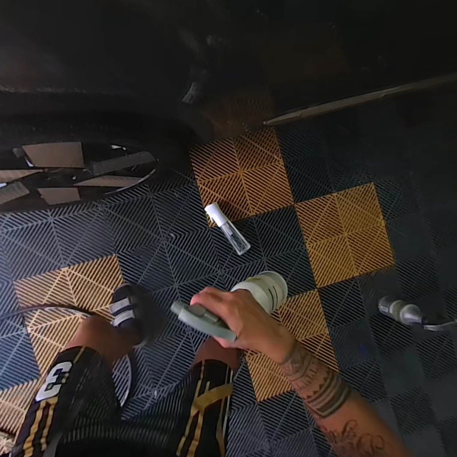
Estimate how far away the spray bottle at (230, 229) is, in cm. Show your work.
Edge pixels: (208, 205), (246, 252)
Real size ≈ 26.1 cm
Size in pixels = √((246 - 208)² + (252 - 205)²) = 60 px
Focal length ≈ 270 px
Distance from the camera = focal length × real size / size in pixels = 270 × 26.1 / 60 = 117.5 cm
